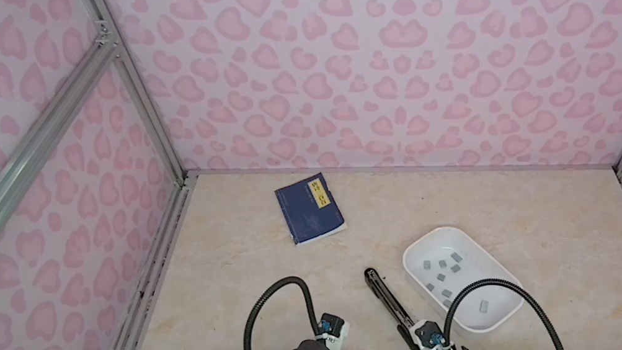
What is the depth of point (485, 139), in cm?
120.5
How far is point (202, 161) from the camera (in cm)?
124.9
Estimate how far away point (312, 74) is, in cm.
105.5
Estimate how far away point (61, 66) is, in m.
0.84
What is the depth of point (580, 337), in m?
0.95
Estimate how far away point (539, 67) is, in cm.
103.9
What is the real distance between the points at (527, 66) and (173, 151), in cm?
89.7
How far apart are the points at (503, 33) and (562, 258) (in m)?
0.51
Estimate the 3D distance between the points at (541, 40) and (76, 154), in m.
0.96
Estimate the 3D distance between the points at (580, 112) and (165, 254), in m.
1.05
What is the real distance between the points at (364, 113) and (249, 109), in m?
0.28
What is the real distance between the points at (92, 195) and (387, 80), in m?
0.67
